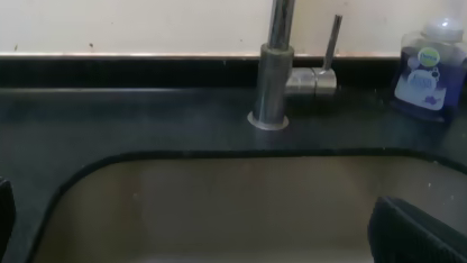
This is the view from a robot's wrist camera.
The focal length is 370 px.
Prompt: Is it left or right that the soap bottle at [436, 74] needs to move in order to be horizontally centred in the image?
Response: left

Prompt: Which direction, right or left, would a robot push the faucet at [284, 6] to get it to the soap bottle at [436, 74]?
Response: right

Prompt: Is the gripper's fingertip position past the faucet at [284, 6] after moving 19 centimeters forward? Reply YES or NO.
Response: NO

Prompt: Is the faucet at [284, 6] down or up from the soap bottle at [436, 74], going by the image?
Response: up

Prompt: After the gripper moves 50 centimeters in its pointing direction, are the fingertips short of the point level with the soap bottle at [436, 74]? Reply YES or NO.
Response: NO

